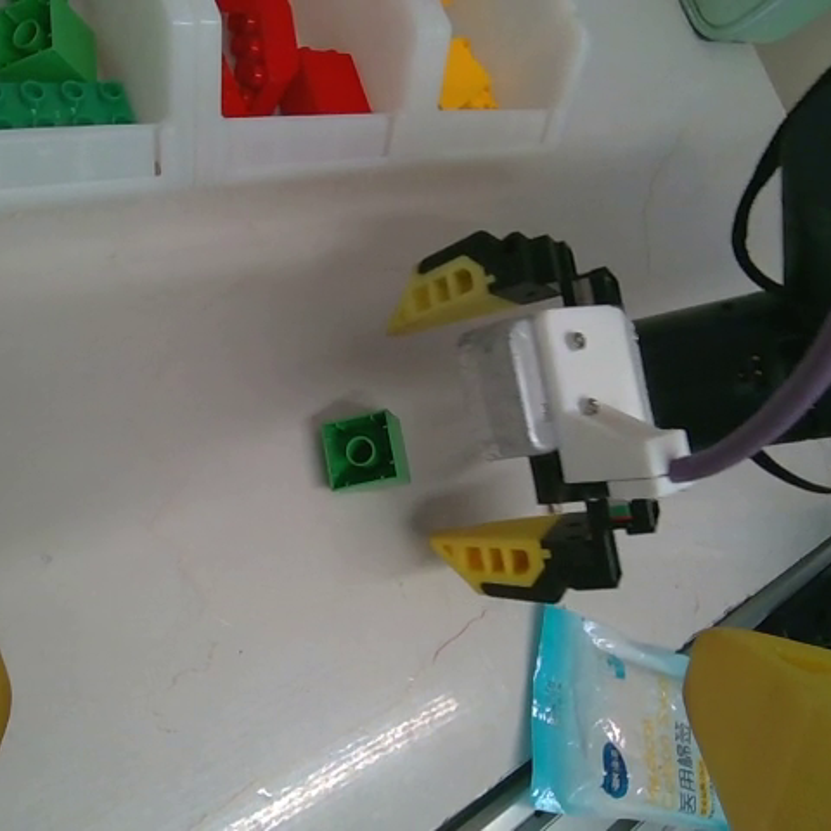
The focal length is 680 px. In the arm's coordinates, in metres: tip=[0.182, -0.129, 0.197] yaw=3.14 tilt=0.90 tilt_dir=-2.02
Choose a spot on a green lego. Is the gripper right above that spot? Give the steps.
Green lego: at (364, 449)
Spot straight below the gripper: (108, 659)
Error right in the image: about 0.102 m
Error up in the image: about 0.089 m
Image right, in the arm's axes = (cos(yaw), sin(yaw)) = (cos(3.14), sin(3.14)) = (-1.000, 0.002)
Image up, in the arm's axes = (-sin(yaw), cos(yaw)) = (-0.002, -1.000)
Move = error right * image right + error up * image up = 0.102 * (-1.000, 0.002) + 0.089 * (-0.002, -1.000) = (-0.102, -0.089) m
Target = tip + move = (0.182, -0.129) + (-0.102, -0.089) = (0.080, -0.218) m
Length of the move = sqrt((-0.102)^2 + (-0.089)^2) = 0.135 m
Lined up (within 0.02 m)? 0.135 >= 0.02, so no
